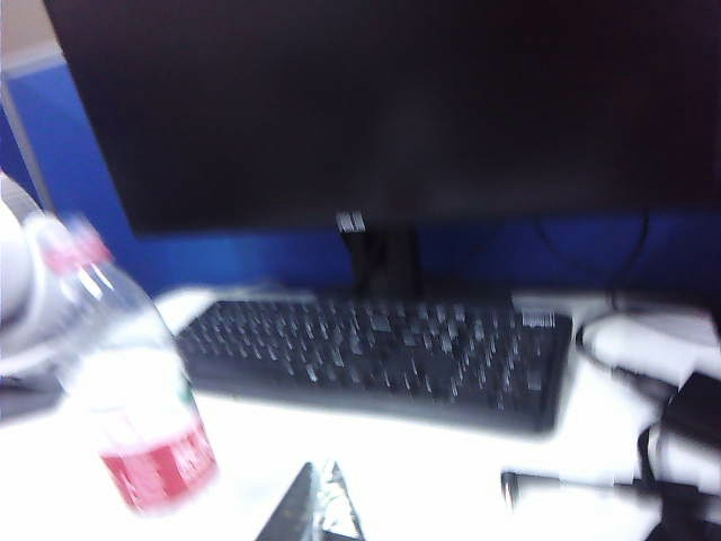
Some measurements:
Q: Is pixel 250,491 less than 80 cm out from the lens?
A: Yes
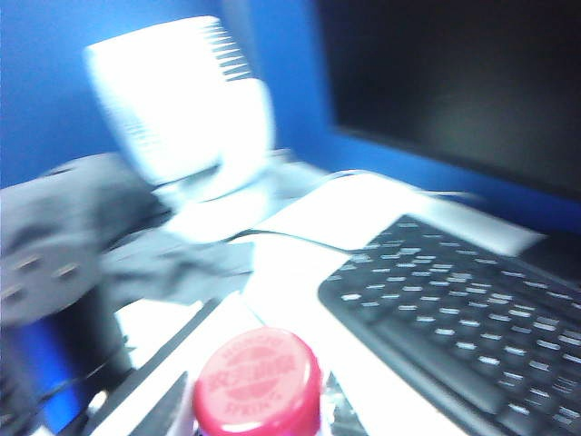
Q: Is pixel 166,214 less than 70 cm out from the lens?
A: Yes
